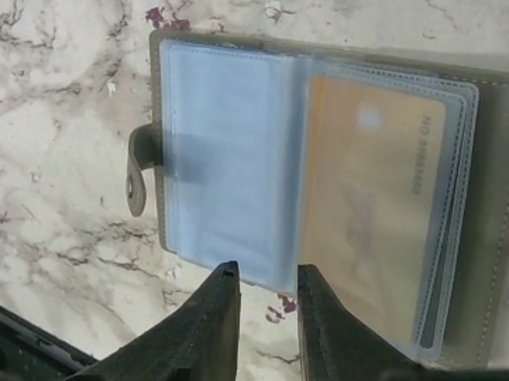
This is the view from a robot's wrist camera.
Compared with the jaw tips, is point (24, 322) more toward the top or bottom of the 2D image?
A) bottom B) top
A
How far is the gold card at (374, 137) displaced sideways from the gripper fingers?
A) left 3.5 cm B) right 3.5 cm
B
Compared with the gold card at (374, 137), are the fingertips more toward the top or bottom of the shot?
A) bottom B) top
A
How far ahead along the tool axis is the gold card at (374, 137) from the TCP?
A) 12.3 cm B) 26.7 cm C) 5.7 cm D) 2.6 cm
C
